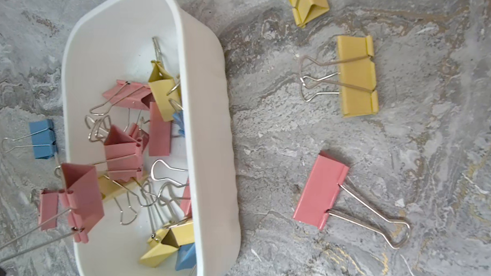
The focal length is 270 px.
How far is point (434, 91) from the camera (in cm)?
17.9
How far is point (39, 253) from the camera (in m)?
0.42
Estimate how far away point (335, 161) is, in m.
0.20
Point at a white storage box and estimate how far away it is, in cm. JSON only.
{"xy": [108, 52], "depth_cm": 28.2}
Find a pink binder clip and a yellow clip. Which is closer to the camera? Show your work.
Pink binder clip: pixel (121, 146), depth ≈ 25.7 cm
Yellow clip: pixel (162, 81), depth ≈ 22.8 cm
Compare the depths: 22.8 < 25.7
Closer: yellow clip
